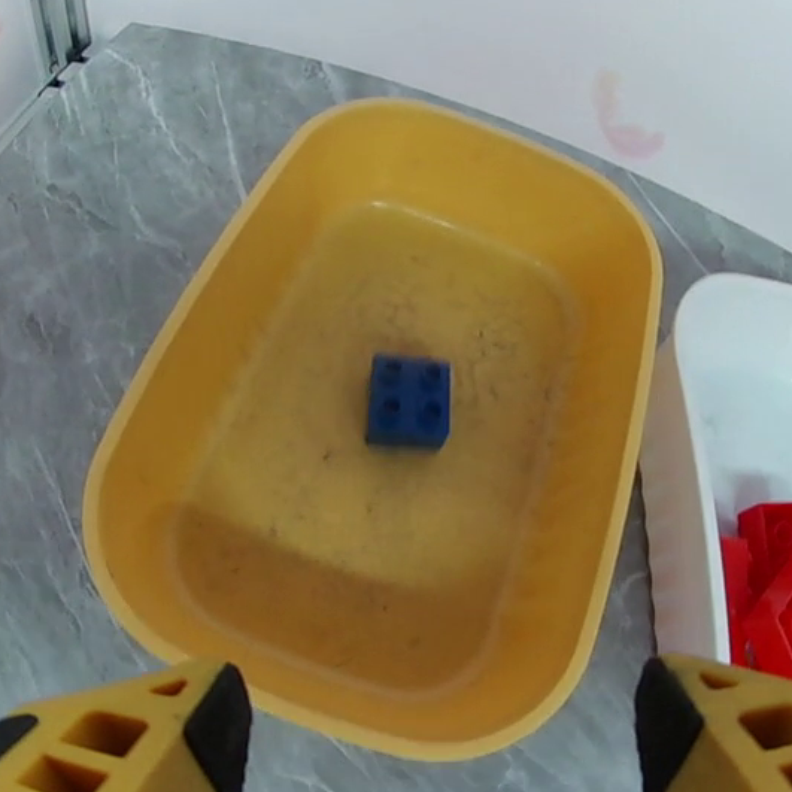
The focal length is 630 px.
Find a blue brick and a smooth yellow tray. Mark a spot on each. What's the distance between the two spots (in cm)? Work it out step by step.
Blue brick: at (407, 387), depth ≈ 25.1 cm
Smooth yellow tray: at (403, 604), depth ≈ 23.0 cm
Offset in the image plane ≈ 8.3 cm
Depth offset = 25.1 − 23.0 = 2.1 cm
Distance = √(offset in the image plane² + depth offset²) = √(8.3² + 2.1²) = 8.6 cm
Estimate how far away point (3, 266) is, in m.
0.254
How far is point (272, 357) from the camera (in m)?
0.262
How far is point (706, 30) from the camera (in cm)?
27.4
